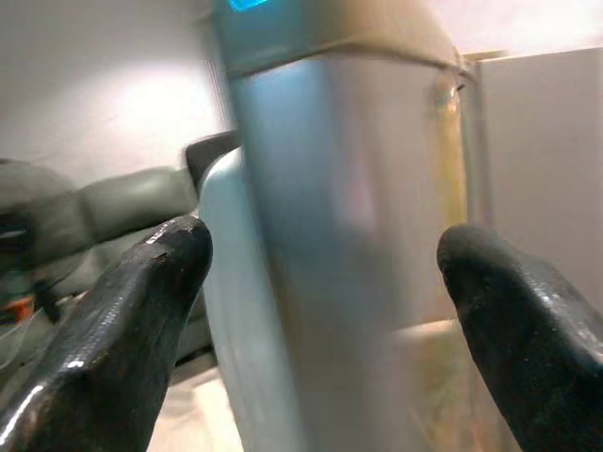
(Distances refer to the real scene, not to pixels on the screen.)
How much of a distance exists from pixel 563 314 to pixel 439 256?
0.131 ft

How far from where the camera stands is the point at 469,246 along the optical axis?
0.277 feet

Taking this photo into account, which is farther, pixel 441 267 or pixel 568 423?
pixel 441 267

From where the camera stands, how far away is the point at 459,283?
90 mm

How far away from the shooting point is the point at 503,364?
0.07 meters

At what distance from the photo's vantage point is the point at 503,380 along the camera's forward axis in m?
0.07

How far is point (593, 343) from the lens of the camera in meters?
0.06

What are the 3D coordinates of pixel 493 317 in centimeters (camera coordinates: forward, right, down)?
(7.6, 3.8, 1.9)

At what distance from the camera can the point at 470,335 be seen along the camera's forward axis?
0.283 feet

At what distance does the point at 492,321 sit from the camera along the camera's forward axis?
3.00 inches

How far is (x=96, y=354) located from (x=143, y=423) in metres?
0.02

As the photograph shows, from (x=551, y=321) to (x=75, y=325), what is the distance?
75mm

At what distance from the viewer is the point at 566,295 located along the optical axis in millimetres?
63

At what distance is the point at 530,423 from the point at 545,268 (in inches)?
1.10

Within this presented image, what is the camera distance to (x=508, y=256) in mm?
73

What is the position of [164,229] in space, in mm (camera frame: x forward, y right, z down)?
(89, -32, 2)

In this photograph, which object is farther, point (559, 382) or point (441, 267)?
point (441, 267)

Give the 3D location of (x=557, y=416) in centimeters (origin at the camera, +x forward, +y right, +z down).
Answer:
(6.1, 4.1, 3.1)
